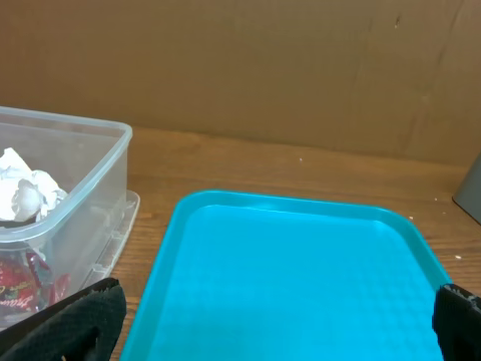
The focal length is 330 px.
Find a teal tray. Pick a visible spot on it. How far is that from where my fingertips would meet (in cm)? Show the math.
Where the fingertips would meet: at (277, 296), depth: about 9.5 cm
Teal tray: at (298, 280), depth: about 32.6 cm
Ahead = object depth - fingertip depth = 32.6 - 9.5 = 23.1 cm
Right of the fingertips: about 1.8 cm
Down from the fingertips: about 6.5 cm
Distance = sqrt(ahead^2 + right^2 + down^2) = sqrt(23.1^2 + 1.8^2 + 6.5^2) = 24.1 cm
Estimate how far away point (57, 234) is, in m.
0.212
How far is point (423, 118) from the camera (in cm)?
63.0
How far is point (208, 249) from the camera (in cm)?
34.2
